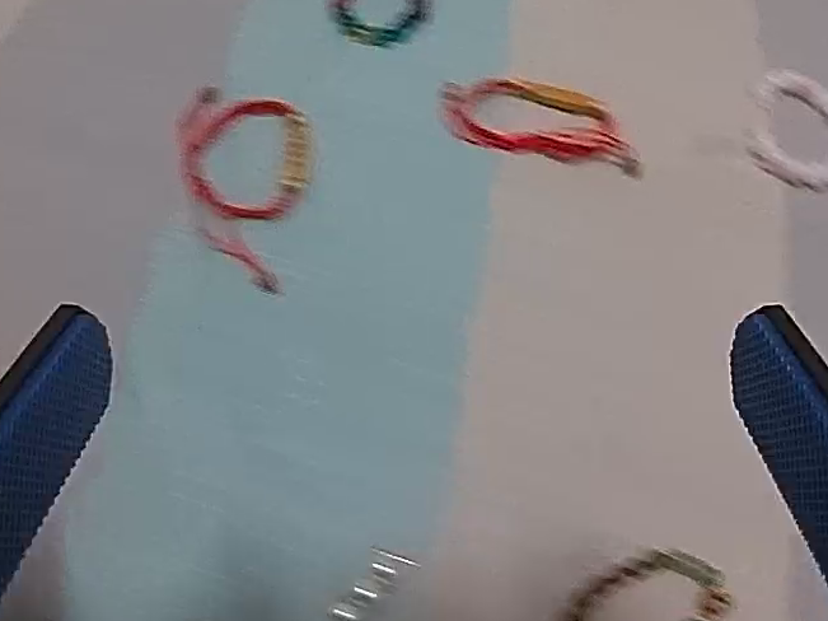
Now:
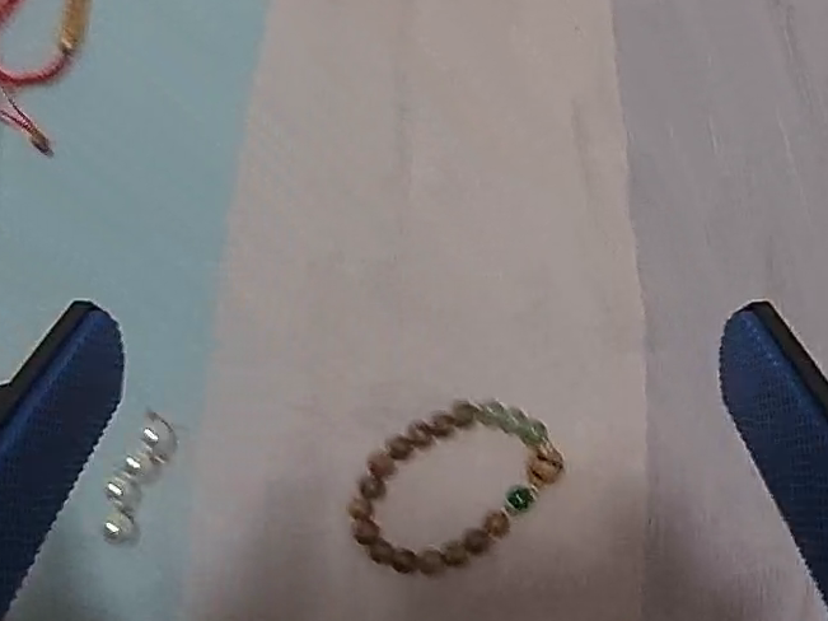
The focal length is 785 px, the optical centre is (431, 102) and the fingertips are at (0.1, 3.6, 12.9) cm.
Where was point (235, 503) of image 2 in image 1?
out of view
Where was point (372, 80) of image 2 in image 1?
[590, 266]
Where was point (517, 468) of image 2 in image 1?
[693, 604]
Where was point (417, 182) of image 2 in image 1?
[627, 364]
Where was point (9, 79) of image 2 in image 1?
[226, 208]
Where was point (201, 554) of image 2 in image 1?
out of view
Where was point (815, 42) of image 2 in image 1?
out of view
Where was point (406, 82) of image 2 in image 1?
[619, 271]
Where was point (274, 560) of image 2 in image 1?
out of view
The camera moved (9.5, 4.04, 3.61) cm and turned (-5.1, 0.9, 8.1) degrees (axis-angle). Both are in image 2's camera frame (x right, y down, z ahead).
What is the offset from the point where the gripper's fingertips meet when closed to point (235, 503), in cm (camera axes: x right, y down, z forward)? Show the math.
Match in image 1: out of view, so can't triangulate
Depth by eye: about 22.7 cm
Right of the camera: about -6.4 cm
Down from the camera: about 13.1 cm
Offset = (right, down, depth) - fingertips = (-6.4, 13.1, 22.7) - (0.1, 3.6, 12.9) = (-6.5, 9.5, 9.8) cm
If I closed now, would that point be between the fingertips? no
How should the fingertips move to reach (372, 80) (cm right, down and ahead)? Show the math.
Match in image 1: (590, 266)
Lens distortion: small
With the camera's turn undone = (590, 266) rotated by (5.1, -0.9, -8.1) degrees = (591, 171)
Disparity in x = 591 - 372 = 219 px
Pixels from centre = 591 - 431 = 160 px
Depth = (focal length * move right - pixels from centre * move ahead) / disparity = (785 * 9.5 - 160 * 3.61) / 219 = (7457.5 - 577.6) / 219 = 6879.9 / 219 = 31.4 cm
Right of the camera = (x - centre x) * depth / focal length = (372 - 431) * 31.4 / 785 = -2.4 cm
Down from the camera = (y - centre y) * depth / focal length = (80 - 102) * 31.4 / 785 = -0.9 cm
Offset = (right, down, depth) - fingertips = (-2.4, -0.9, 31.4) - (0.1, 3.6, 12.9) = (-2.5, -4.5, 18.5) cm
If I closed now, would that point be between the fingertips? no
